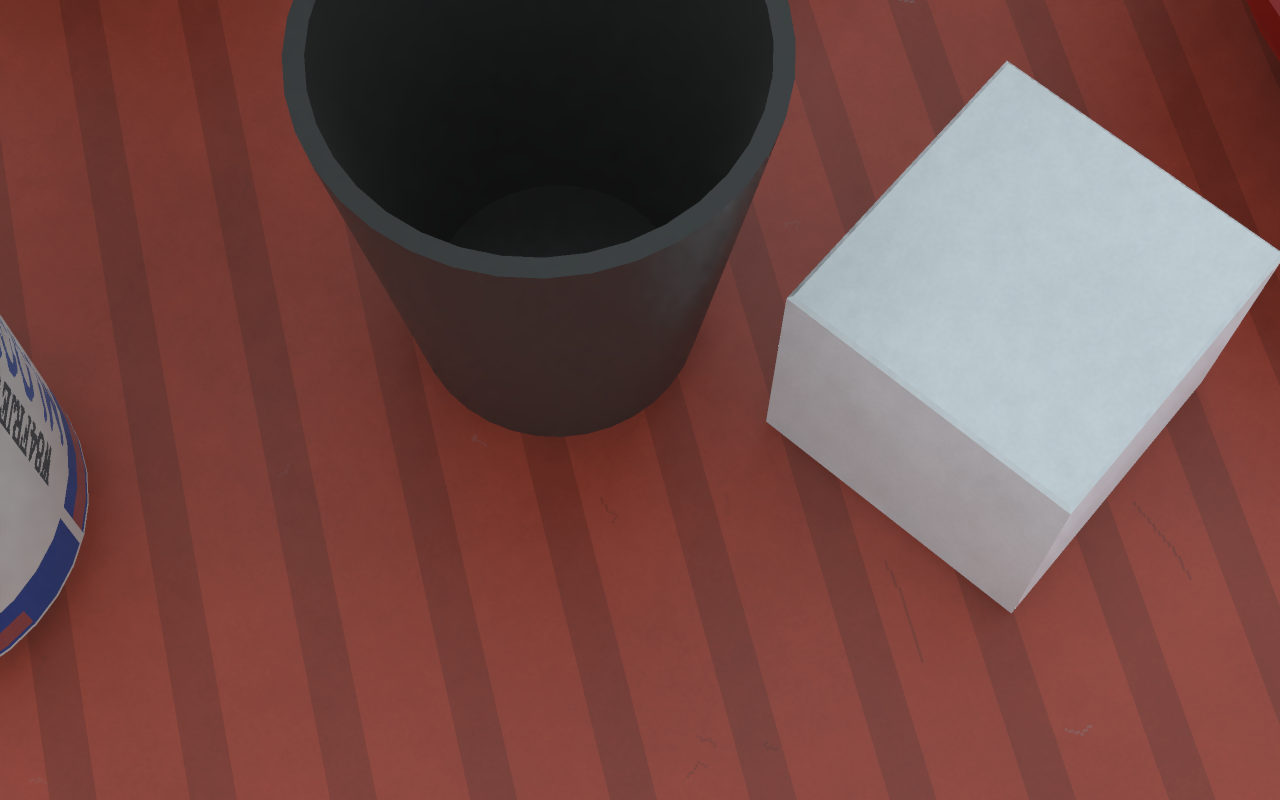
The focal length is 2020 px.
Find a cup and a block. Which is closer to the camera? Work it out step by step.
Cup: at (543, 179), depth ≈ 34.9 cm
Block: at (1010, 331), depth ≈ 29.1 cm
Depths: 29.1 < 34.9
Answer: block
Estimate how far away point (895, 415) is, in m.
0.298
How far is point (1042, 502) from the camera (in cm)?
28.5
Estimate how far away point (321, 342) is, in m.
0.343
